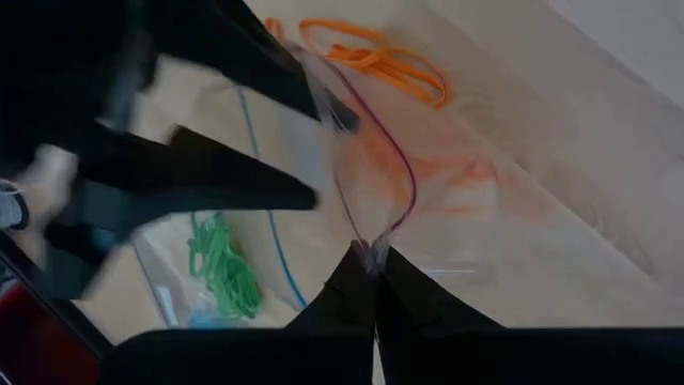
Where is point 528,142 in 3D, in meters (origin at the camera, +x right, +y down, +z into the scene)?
(0.131, -0.038, 0.245)

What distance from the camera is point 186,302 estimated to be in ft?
1.318

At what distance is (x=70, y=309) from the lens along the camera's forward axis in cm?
47.6

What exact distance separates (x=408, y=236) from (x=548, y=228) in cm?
10.4

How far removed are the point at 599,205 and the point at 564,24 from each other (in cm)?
12.5

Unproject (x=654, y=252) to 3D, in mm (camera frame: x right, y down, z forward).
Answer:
(214, 39, 236)

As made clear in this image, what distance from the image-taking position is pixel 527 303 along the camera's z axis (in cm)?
27.3

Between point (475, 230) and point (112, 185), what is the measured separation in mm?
241

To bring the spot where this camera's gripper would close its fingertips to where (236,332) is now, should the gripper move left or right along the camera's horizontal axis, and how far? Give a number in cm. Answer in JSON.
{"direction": "left", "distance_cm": 2.1}

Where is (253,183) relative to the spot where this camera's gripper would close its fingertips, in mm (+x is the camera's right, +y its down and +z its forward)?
(-47, -24, 33)

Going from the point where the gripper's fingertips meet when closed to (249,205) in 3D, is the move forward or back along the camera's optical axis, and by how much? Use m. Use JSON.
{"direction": "forward", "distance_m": 0.033}

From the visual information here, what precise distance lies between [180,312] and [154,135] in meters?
0.209

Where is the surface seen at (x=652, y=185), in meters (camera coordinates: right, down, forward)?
(0.204, -0.007, 0.227)

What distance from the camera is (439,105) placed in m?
0.258

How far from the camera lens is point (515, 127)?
0.805ft

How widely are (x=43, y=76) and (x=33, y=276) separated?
53.9 centimetres

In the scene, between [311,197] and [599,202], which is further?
[599,202]

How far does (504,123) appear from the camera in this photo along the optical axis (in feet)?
0.811

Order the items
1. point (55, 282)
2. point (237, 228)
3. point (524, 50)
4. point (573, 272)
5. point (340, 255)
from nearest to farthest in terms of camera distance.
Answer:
point (55, 282), point (524, 50), point (573, 272), point (340, 255), point (237, 228)

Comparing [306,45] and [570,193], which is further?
[306,45]

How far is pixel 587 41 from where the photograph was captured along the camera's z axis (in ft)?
0.721

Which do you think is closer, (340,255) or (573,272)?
(573,272)

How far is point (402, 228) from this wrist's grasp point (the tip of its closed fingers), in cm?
18.0

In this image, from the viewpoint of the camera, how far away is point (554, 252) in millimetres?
257

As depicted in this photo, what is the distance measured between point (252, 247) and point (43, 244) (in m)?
0.229

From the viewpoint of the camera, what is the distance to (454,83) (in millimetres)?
251

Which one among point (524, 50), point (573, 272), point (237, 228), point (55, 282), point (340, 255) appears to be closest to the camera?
point (55, 282)
